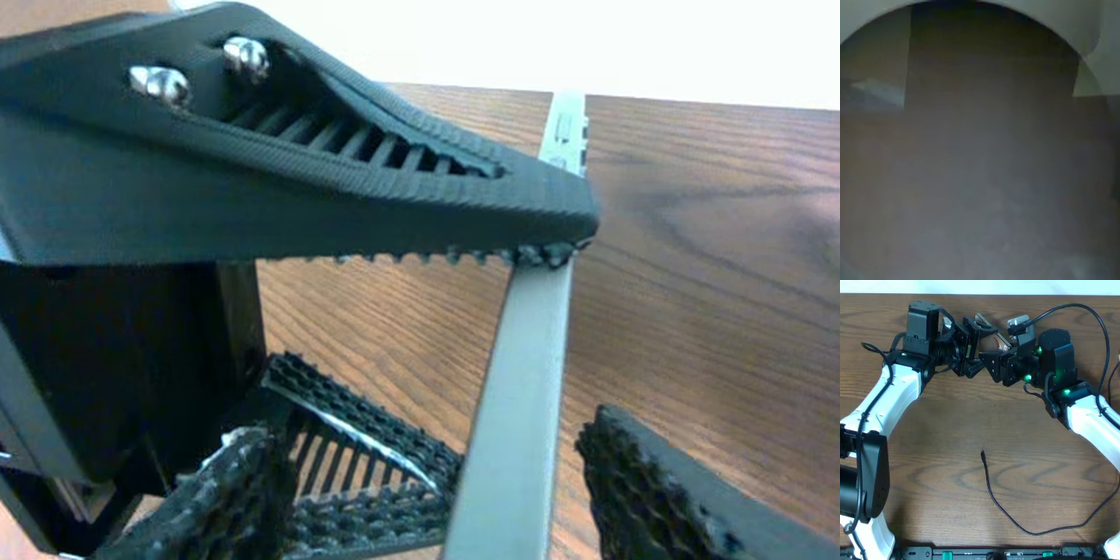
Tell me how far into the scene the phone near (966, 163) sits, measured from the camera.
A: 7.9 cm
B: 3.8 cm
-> A
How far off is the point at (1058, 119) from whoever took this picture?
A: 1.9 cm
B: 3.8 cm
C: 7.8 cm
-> C
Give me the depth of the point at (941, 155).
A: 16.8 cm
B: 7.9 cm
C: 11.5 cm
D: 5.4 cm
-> B
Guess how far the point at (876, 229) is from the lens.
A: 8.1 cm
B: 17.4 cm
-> A
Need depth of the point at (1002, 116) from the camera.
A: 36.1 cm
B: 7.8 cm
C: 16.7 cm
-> B
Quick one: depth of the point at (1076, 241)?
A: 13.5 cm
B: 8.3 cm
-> B
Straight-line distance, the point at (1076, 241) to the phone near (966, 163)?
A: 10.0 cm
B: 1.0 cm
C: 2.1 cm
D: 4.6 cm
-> C
